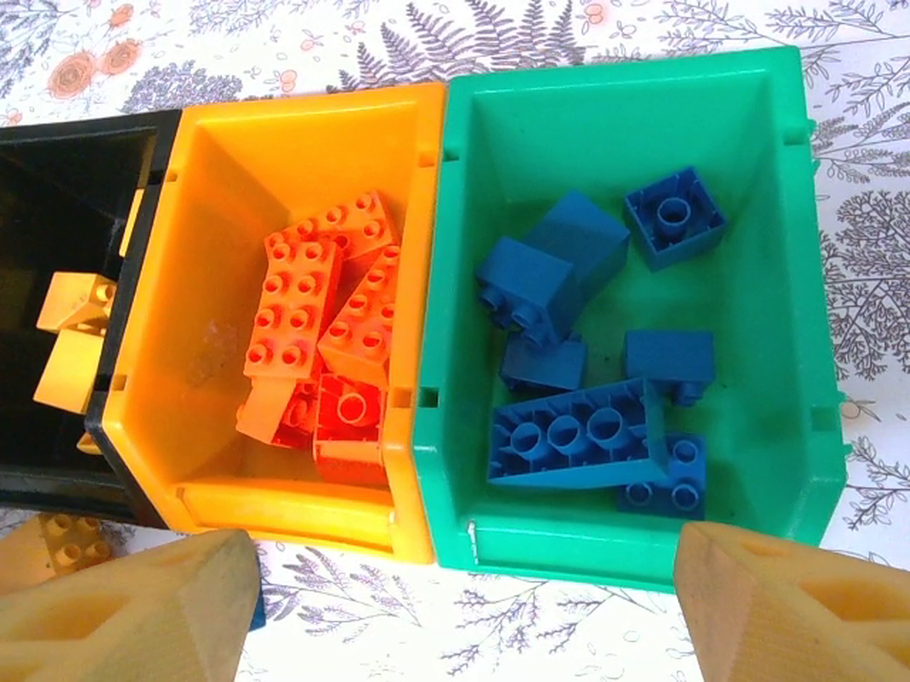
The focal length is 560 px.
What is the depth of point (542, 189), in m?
0.259
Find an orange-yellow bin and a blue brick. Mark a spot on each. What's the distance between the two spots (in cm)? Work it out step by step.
Orange-yellow bin: at (258, 166), depth ≈ 26.1 cm
Blue brick: at (674, 213), depth ≈ 23.7 cm
Gap in the image plane ≈ 18.9 cm
Depth gap = 26.1 − 23.7 = 2.4 cm
Distance = √(gap in the image plane² + depth gap²) = √(18.9² + 2.4²) = 19.1 cm
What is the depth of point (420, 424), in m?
0.174
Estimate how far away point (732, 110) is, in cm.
19.6
